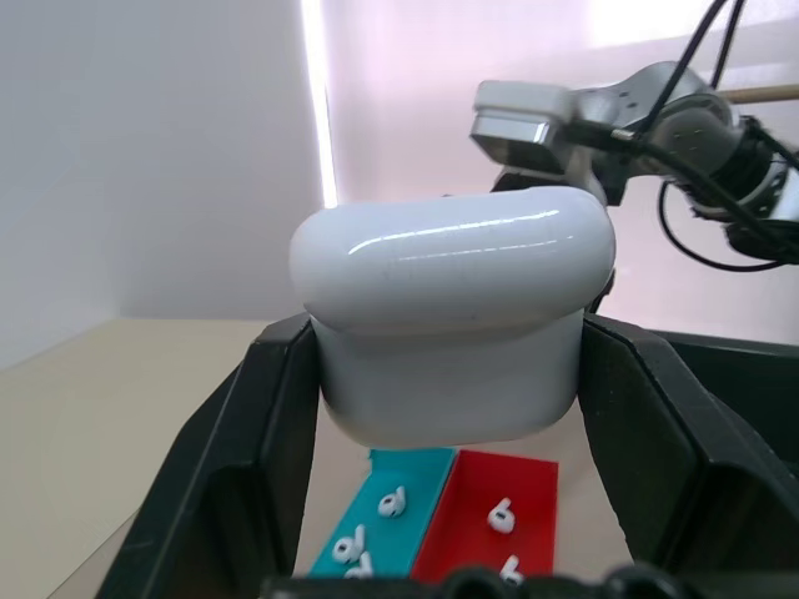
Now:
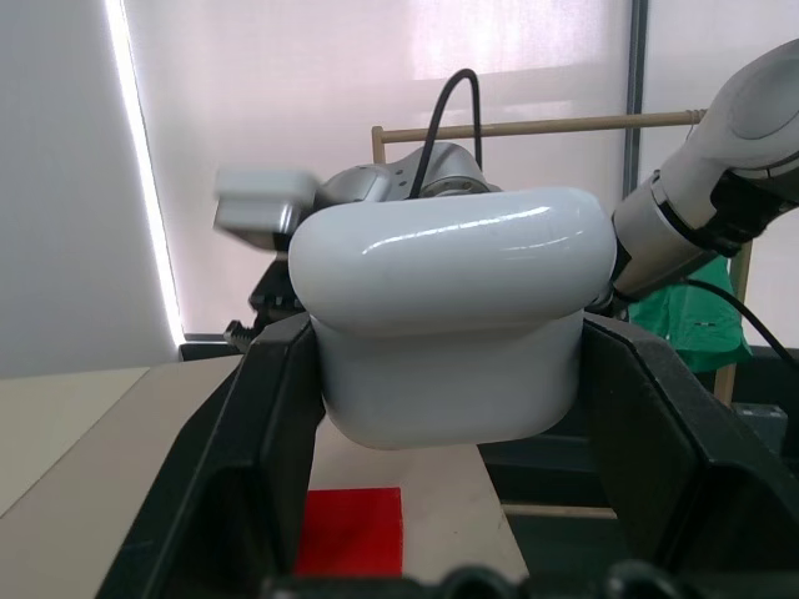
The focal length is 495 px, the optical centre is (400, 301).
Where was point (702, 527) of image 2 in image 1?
on the gripper
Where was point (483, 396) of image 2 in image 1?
moved
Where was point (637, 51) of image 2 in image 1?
out of view
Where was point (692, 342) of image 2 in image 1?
out of view
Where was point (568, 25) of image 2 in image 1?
out of view
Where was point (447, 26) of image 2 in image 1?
out of view
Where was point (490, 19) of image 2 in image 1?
out of view
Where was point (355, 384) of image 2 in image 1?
on the gripper
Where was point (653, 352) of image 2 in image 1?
on the gripper
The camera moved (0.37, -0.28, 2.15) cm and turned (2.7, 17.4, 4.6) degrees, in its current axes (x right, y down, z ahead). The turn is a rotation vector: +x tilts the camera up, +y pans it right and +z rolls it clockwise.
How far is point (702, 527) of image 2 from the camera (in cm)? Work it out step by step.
Same point in image 1: it moves with the camera, so can't triangulate
Depth: about 6.2 cm
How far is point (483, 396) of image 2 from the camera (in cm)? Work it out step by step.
Same point in image 1: it moved, so can't triangulate
Depth: about 9.0 cm
